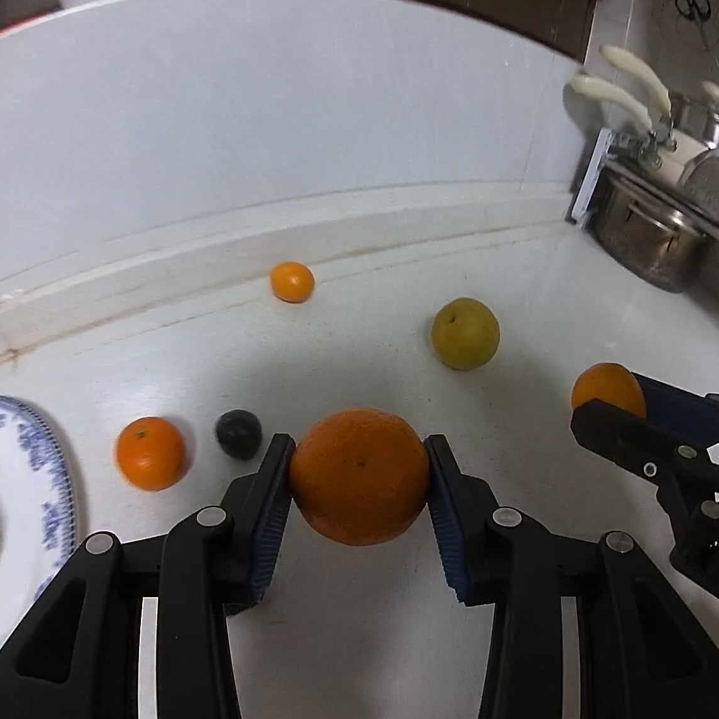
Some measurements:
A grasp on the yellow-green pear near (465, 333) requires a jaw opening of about 5 centimeters.
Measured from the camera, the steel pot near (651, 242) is 39 centimeters away.
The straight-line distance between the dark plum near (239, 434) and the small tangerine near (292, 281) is 14 centimeters.
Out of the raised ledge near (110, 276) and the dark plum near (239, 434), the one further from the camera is the raised ledge.
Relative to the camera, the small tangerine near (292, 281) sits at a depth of 29 centimeters.
